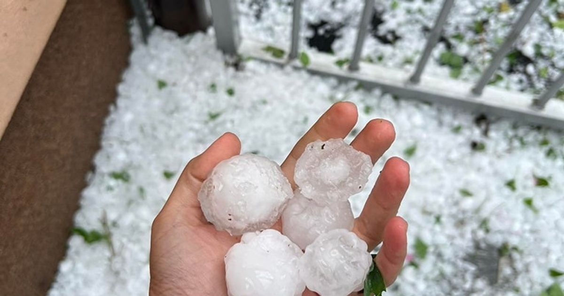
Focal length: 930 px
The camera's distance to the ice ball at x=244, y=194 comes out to 47.7 centimeters.
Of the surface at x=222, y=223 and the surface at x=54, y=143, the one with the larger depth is the surface at x=54, y=143.
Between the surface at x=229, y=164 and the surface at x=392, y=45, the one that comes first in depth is the surface at x=229, y=164.
